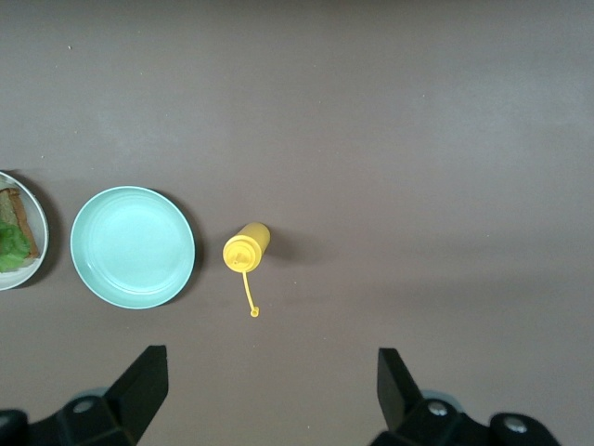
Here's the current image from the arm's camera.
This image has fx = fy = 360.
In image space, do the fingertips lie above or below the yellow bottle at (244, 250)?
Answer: below
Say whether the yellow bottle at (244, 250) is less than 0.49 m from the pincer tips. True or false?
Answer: true
